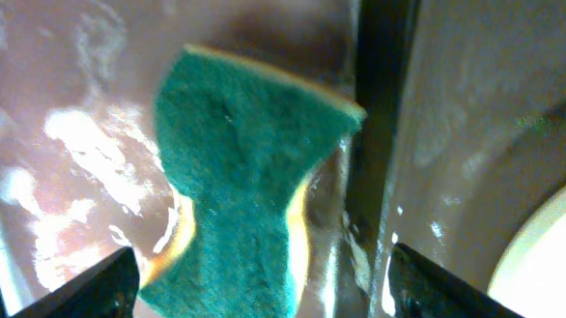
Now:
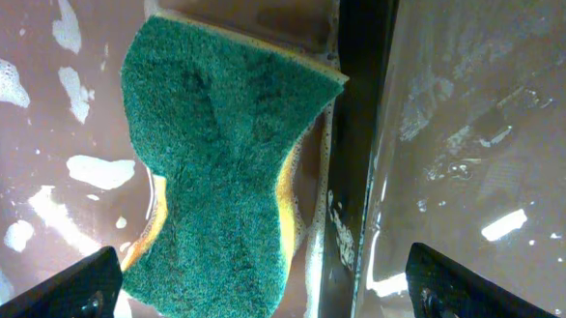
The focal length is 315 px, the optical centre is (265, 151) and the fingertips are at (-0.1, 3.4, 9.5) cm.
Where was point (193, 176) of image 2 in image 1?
[216, 198]
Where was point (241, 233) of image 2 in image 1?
[259, 253]
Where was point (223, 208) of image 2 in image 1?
[242, 230]
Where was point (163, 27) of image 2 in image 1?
[195, 63]
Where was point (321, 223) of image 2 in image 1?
[336, 245]
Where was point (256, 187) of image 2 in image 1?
[272, 211]
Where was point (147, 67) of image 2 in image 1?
[179, 98]
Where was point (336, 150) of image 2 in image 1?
[353, 177]
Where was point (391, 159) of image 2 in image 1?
[406, 183]
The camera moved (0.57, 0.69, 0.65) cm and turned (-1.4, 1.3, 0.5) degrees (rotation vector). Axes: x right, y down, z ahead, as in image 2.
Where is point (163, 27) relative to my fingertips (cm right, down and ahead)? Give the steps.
Same point in image 1: (195, 63)
Lens distortion: small
Without the rotation = (195, 63) rotated by (1.4, -1.3, -0.5) degrees = (186, 55)
Disparity in y = 55 − 27 = 28 px
Pixels from centre = 55 − 151 = -96 px
Depth = (focal length × move down − pixels from centre × move ahead) / disparity = (315 × 0.69 − (-96) × 0.65) / 28 = (217.35 − (-62.4)) / 28 = 279.75 / 28 = 10.0 cm
Right of the camera = (x − centre x) × depth / focal length = (163 − 265) × 10.0 / 315 = -3.2 cm
Down from the camera = (y − centre y) × depth / focal length = (27 − 151) × 10.0 / 315 = -3.9 cm
From the fingertips = (right, down, depth) − fingertips = (-3.2, -3.9, 10.0) − (-0.1, 3.4, 9.5) = (-3.1, -7.3, 0.5) cm
Between the fingers? no
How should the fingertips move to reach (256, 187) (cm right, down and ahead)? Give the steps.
Same point in image 1: (272, 211)
Lens distortion: small
Without the rotation = (272, 211) rotated by (1.4, -1.3, -0.5) degrees = (265, 203)
Disparity in y = 203 − 187 = 16 px
Pixels from centre = 203 − 151 = 52 px
Depth = (focal length × move down − pixels from centre × move ahead) / disparity = (315 × 0.69 − 52 × 0.65) / 16 = (217.35 − 33.8) / 16 = 183.55 / 16 = 11.5 cm
Right of the camera = (x − centre x) × depth / focal length = (256 − 265) × 11.5 / 315 = -0.3 cm
Down from the camera = (y − centre y) × depth / focal length = (187 − 151) × 11.5 / 315 = 1.3 cm
From the fingertips = (right, down, depth) − fingertips = (-0.3, 1.3, 11.5) − (-0.1, 3.4, 9.5) = (-0.2, -2.1, 2.0) cm
Between the fingers? no
